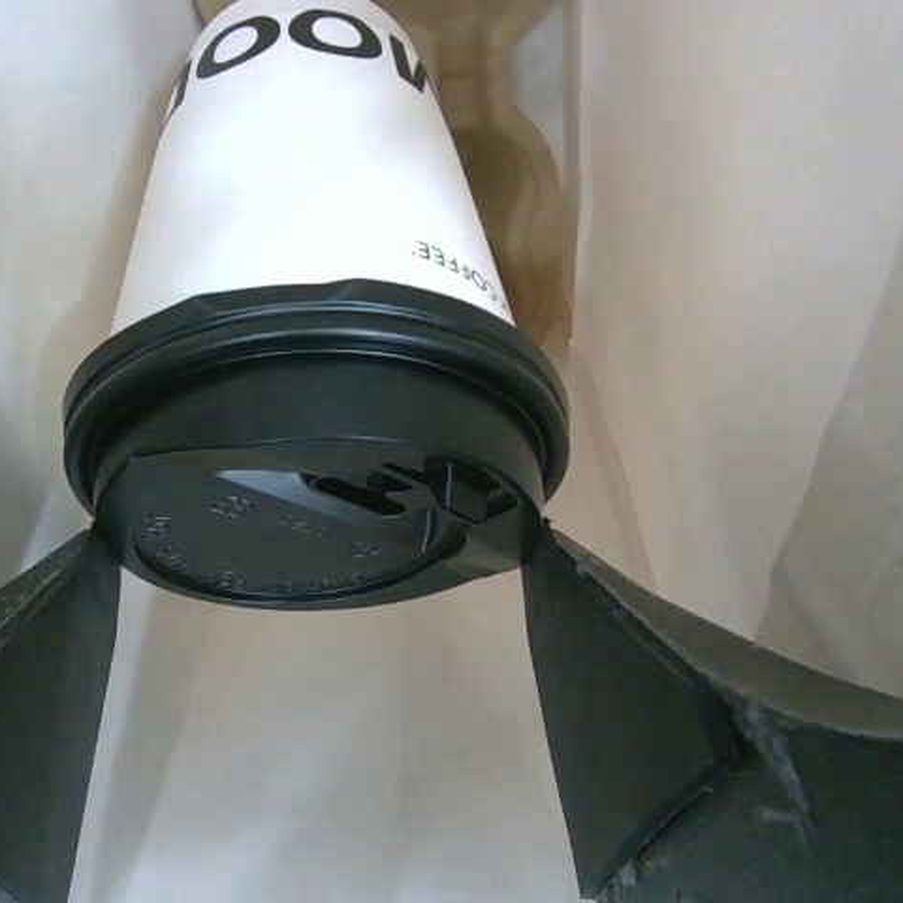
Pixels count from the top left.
The estimated width of the black lid is 8 cm.
The black lid sits 11 cm from the camera.
